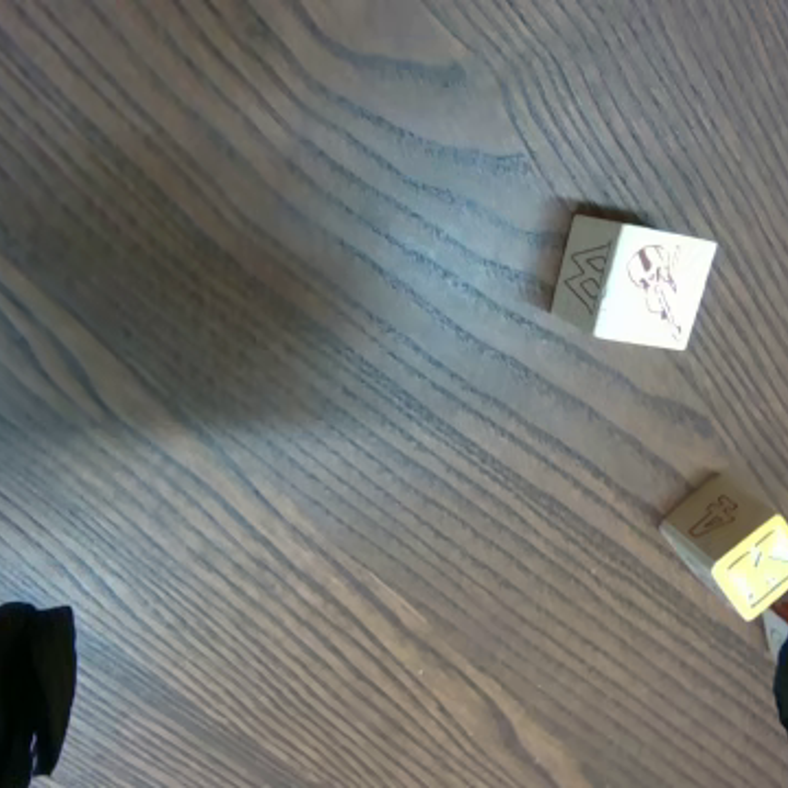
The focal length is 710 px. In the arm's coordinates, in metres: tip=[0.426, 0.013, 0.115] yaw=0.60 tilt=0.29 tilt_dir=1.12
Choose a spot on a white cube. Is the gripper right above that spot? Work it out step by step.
White cube: at (631, 283)
Spot straight below the gripper: (291, 386)
Error right in the image ≈ 0.086 m
Error up in the image ≈ 0.032 m
Image right, in the arm's axes = (cos(yaw), sin(yaw)) = (cos(0.60), sin(0.60)) = (0.825, 0.565)
Image up, in the arm's axes = (-sin(yaw), cos(yaw)) = (-0.565, 0.825)
Move = error right · image right + error up · image up = 0.086 · (0.825, 0.565) + 0.032 · (-0.565, 0.825) = (0.053, 0.075) m
Target = tip + move = (0.426, 0.013) + (0.053, 0.075) = (0.479, 0.088) m
Distance to move = √(0.053² + 0.075²) = 0.092 m
Lined up (within 0.02 m)? 0.092 ≥ 0.02, so no
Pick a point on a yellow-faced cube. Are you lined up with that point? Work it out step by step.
Yellow-faced cube: at (729, 535)
Spot straight below the gripper: (291, 386)
Error right in the image ≈ 0.135 m
Error up in the image ≈ -0.051 m
Image right, in the arm's axes = (cos(yaw), sin(yaw)) = (cos(0.60), sin(0.60)) = (0.825, 0.565)
Image up, in the arm's axes = (-sin(yaw), cos(yaw)) = (-0.565, 0.825)
Move = error right · image right + error up · image up = 0.135 · (0.825, 0.565) + (-0.051) · (-0.565, 0.825) = (0.140, 0.034) m
Target = tip + move = (0.426, 0.013) + (0.140, 0.034) = (0.566, 0.047) m
Distance to move = √(0.140² + 0.034²) = 0.144 m
Lined up (within 0.02 m)? 0.144 ≥ 0.02, so no
